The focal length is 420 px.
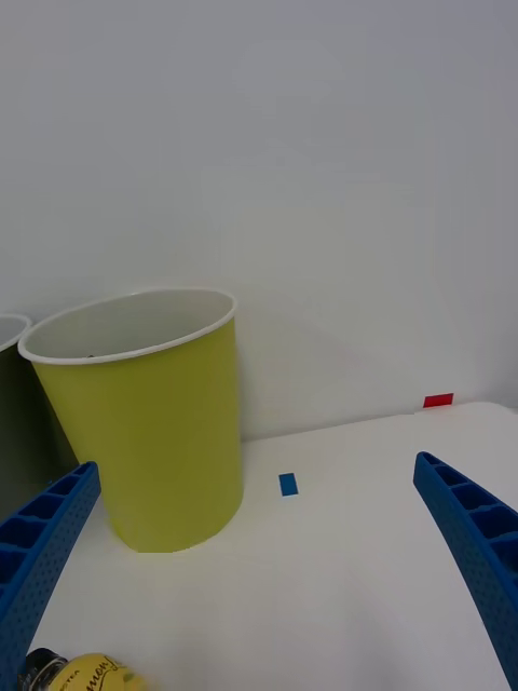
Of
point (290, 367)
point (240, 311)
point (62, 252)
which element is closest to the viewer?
point (62, 252)

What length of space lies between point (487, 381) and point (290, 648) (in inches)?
18.22

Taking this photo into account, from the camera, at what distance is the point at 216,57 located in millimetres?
409

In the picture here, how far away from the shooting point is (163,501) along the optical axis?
1.317 feet

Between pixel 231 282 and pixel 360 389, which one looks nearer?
pixel 231 282

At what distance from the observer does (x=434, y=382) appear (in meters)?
0.606

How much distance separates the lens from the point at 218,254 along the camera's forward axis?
0.487 m

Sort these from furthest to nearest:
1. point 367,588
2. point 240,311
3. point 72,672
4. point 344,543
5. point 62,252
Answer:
point 240,311, point 62,252, point 344,543, point 367,588, point 72,672

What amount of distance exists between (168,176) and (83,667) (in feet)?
1.398

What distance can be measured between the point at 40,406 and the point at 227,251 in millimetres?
262

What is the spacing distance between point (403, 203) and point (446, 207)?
0.185ft

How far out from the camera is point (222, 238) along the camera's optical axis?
0.480m

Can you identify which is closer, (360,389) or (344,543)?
(344,543)

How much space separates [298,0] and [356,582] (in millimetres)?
545

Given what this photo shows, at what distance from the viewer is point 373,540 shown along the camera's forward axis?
415mm

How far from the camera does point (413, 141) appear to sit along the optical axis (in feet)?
1.529

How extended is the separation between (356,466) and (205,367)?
0.855ft

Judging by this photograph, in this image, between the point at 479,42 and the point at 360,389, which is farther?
the point at 360,389

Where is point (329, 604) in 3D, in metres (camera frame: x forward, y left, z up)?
(0.359, -0.062, -0.220)

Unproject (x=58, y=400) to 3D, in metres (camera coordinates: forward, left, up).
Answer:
(0.359, 0.169, -0.046)

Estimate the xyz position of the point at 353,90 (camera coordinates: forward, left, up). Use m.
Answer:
(0.436, -0.100, 0.267)

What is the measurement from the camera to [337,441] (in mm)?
572

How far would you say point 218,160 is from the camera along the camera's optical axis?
1.464 ft
